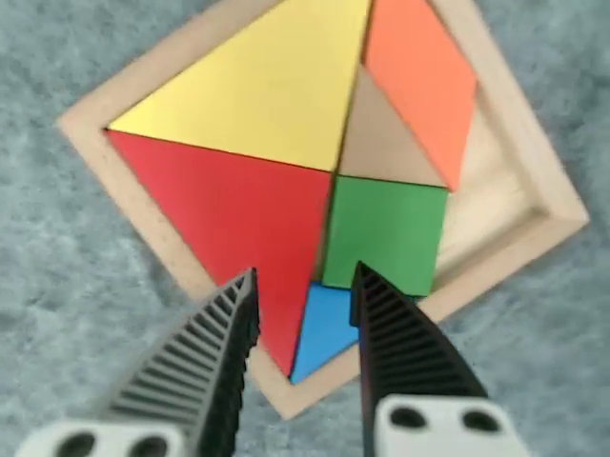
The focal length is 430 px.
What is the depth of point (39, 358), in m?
0.15
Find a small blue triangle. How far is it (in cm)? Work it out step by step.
Location: (324, 328)
Opposite edges: (301, 332), (353, 343)
Size in the image = sqrt((353 - 301)^2 + (343 - 332)^2) = 53 px
Actual size ≈ 1.8 cm
Distance = focal length * actual size / size in the image = 430 * 1.8 / 53 = 14.6 cm
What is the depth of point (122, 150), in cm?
13.1
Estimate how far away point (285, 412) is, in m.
0.15
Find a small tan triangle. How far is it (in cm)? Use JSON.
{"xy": [383, 143], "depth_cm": 13.4}
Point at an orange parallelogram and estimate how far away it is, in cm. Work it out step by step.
Location: (419, 77)
Opposite edges: (395, 107), (465, 61)
Size in the image = sqrt((465 - 395)^2 + (107 - 61)^2) = 84 px
Actual size ≈ 2.5 cm
Distance = focal length * actual size / size in the image = 430 * 2.5 / 84 = 12.8 cm
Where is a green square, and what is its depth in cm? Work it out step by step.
Location: (391, 233)
Opposite edges: (328, 228), (438, 244)
Size in the image = sqrt((438 - 328)^2 + (244 - 228)^2) = 111 px
Actual size ≈ 3.6 cm
Distance = focal length * actual size / size in the image = 430 * 3.6 / 111 = 13.9 cm
